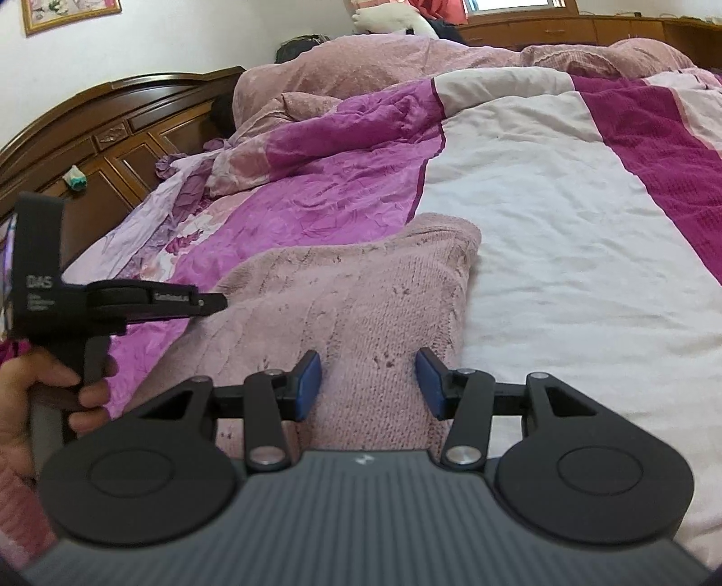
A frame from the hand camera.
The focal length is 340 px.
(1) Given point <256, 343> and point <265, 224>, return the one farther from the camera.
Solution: point <265, 224>
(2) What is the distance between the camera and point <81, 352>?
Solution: The depth is 5.5 inches.
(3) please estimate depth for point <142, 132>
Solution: Somewhere near 44.4 inches.
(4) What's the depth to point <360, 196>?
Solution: Close to 18.9 inches.
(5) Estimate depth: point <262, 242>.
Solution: I'd estimate 17.2 inches.
